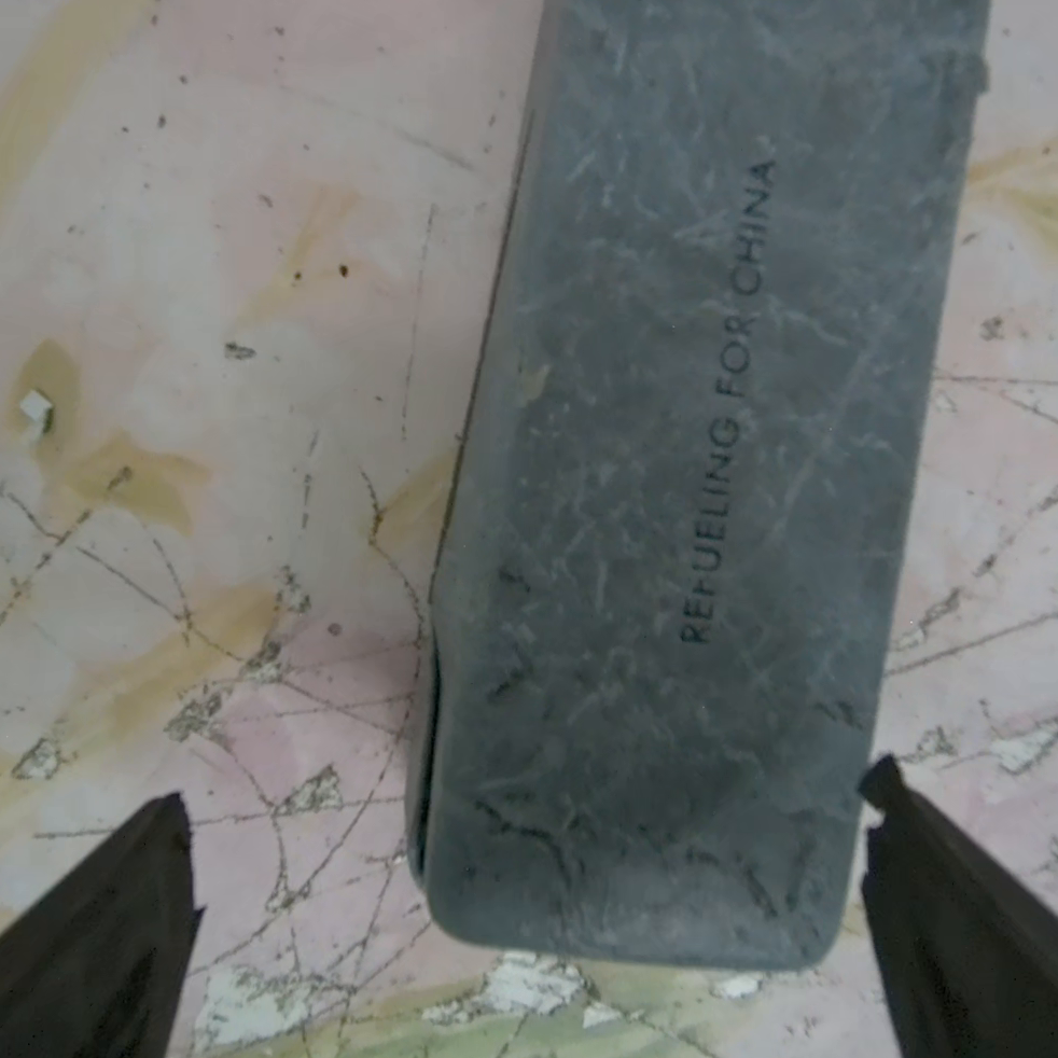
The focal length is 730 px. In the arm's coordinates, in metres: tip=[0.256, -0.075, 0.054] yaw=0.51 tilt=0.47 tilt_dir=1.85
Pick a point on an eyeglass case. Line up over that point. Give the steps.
Eyeglass case: at (699, 425)
Spot straight below the gripper: (527, 806)
Gap right in the picture ≈ 0.025 m
Gap up in the picture ≈ 0.051 m
Picture right, in the arm's axes = (cos(yaw), sin(yaw)) = (cos(0.51), sin(0.51)) = (0.873, 0.488)
Picture up, in the arm's axes = (-sin(yaw), cos(yaw)) = (-0.488, 0.873)
Move = gap right * picture right + gap up * picture up = 0.025 * (0.873, 0.488) + 0.051 * (-0.488, 0.873) = (-0.003, 0.057) m
Target = tip + move = (0.256, -0.075) + (-0.003, 0.057) = (0.253, -0.018) m
Distance to move = sqrt((-0.003)^2 + 0.057^2) = 0.057 m
Lined up before the move (within 0.02 m)? 0.057 >= 0.02, so no
